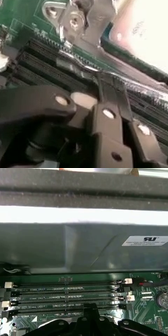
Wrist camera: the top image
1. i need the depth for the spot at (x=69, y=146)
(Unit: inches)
4.4 in
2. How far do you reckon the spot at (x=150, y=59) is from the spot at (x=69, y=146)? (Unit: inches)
2.4 in
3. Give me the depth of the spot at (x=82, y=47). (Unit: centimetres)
15.8 cm
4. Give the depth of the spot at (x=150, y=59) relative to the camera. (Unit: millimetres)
147 mm
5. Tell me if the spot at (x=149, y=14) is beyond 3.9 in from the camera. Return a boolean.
true
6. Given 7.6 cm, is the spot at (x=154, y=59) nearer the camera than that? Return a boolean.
false
